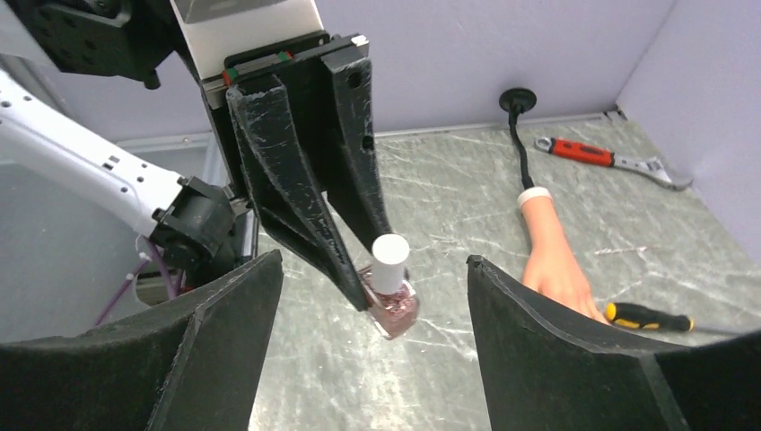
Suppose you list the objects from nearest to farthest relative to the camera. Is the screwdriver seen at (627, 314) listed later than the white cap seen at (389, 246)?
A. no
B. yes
B
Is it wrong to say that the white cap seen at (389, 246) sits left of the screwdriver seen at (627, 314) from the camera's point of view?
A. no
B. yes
A
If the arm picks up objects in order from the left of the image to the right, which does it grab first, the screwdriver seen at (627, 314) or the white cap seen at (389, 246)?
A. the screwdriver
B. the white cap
B
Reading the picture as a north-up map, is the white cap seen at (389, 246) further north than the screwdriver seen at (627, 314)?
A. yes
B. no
A
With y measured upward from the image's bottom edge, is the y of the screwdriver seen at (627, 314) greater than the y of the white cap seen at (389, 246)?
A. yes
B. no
B
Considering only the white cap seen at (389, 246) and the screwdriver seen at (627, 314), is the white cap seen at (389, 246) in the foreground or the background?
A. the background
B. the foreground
B
